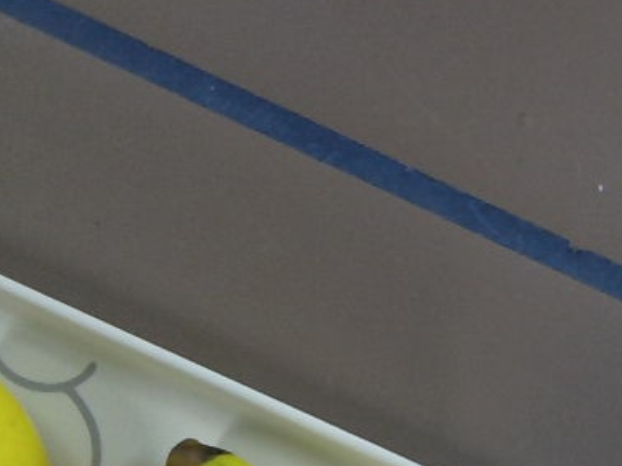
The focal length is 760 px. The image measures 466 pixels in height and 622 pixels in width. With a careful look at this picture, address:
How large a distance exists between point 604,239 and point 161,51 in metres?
0.140

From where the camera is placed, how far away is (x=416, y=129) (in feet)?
0.736

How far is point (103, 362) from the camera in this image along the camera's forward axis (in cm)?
21.0

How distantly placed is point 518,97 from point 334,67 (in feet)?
0.181

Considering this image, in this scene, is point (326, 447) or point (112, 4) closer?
point (326, 447)

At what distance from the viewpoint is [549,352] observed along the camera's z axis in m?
0.211

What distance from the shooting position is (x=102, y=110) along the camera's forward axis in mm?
225

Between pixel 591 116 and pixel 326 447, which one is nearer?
pixel 326 447

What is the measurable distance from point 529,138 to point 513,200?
0.065 ft

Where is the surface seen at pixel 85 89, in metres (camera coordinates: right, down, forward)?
(-0.064, -0.041, 0.227)

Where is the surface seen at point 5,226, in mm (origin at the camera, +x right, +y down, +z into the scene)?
(-84, -1, 219)

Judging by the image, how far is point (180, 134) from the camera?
8.82 inches

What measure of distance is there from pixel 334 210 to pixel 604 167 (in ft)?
0.268

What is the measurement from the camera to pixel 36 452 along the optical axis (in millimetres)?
187

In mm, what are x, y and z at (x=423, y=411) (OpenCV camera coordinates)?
(31, 50, 209)

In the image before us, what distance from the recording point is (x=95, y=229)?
0.718ft

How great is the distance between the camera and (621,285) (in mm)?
215

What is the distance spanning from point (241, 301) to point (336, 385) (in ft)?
0.116

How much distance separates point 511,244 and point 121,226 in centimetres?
11.1

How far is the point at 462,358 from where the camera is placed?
0.211m
